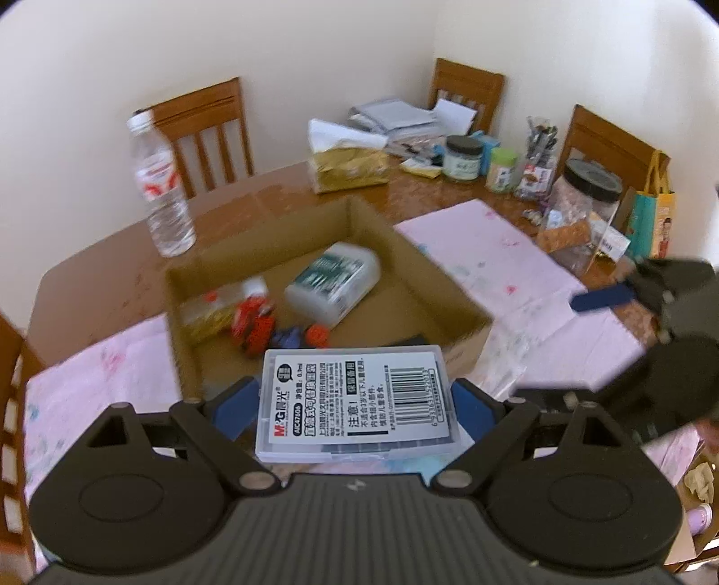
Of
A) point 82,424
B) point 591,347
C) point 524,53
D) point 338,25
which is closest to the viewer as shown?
point 82,424

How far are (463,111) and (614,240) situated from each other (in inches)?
41.86

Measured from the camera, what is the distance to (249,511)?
5.0 cm

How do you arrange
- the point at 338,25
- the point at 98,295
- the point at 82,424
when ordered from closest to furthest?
the point at 82,424 < the point at 98,295 < the point at 338,25

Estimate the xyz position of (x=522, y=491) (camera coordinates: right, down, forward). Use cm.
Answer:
(3.3, 3.7, 5.2)

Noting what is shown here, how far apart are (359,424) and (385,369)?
0.094ft

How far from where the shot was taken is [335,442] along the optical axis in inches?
4.92

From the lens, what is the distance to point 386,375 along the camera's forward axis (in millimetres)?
145

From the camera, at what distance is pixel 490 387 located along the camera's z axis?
0.31m

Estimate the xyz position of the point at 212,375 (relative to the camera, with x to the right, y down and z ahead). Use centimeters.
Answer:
(-14.2, 7.2, 30.6)

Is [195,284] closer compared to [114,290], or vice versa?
[195,284]

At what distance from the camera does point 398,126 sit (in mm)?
1110

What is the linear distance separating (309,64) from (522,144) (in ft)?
2.96

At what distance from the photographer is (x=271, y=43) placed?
0.94m

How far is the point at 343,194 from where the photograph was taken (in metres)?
0.56

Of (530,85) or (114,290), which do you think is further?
(530,85)

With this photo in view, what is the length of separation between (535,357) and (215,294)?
13.62 inches

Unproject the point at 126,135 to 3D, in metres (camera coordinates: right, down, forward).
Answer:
(-0.810, -0.588, 0.869)

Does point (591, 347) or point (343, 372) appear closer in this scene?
point (343, 372)

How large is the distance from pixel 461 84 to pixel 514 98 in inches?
10.44

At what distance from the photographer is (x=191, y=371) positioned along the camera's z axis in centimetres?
27.8

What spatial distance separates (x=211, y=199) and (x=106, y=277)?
247 mm

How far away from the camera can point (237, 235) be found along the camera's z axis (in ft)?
1.20
